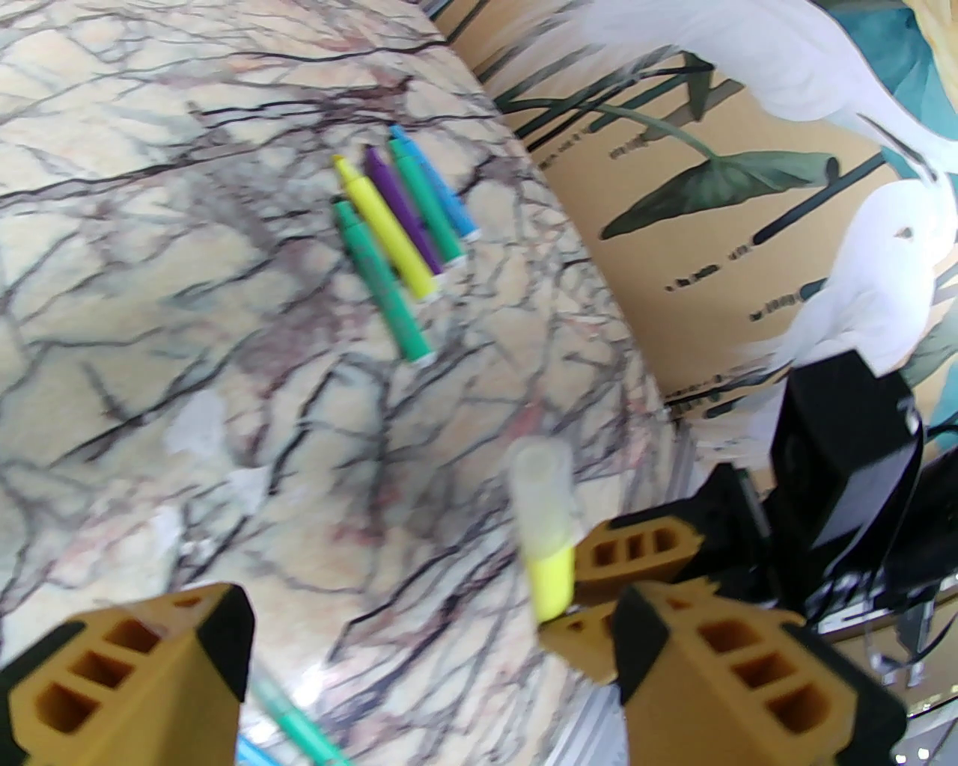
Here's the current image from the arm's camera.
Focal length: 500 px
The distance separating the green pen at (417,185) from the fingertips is 32.8 centimeters.
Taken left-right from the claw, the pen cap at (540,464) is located 3.2 centimeters right.
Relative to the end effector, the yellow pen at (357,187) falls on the left.
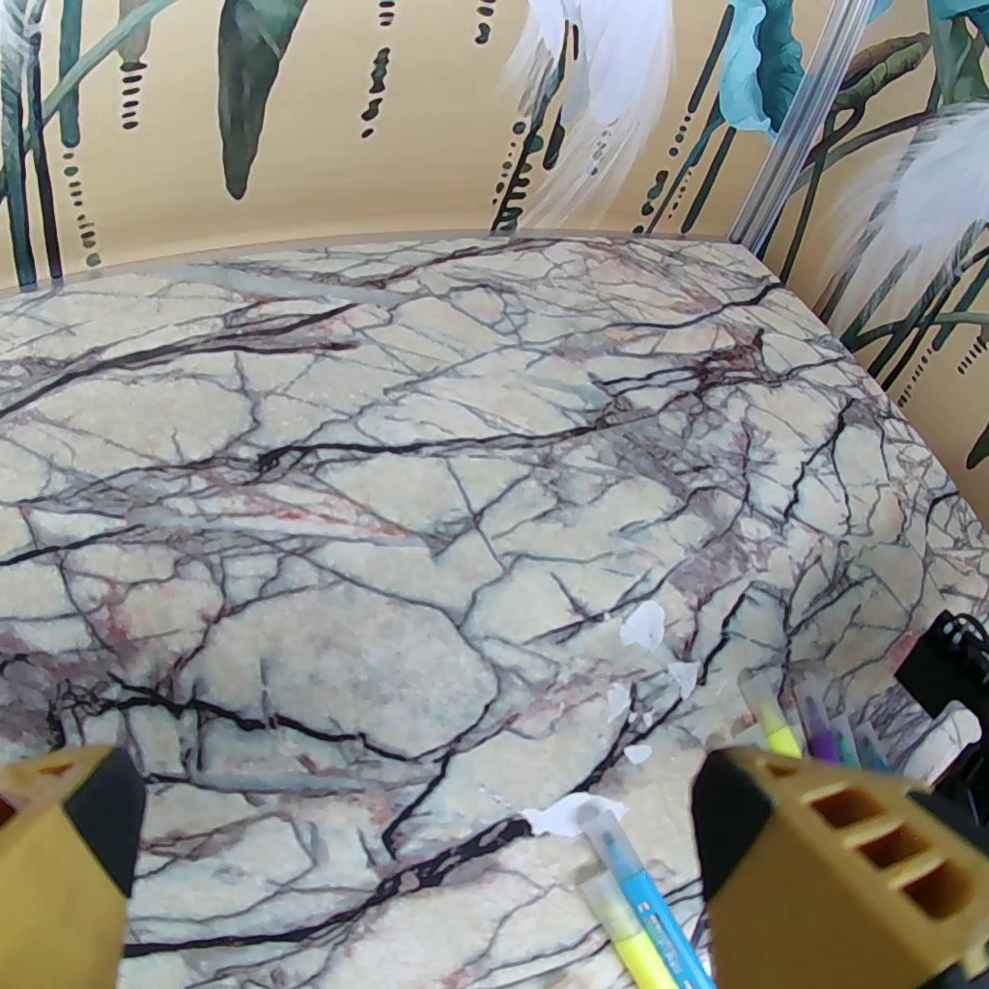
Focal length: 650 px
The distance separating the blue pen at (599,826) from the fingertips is 21.2 centimeters.
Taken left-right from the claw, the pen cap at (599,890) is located 8.7 centimeters right.
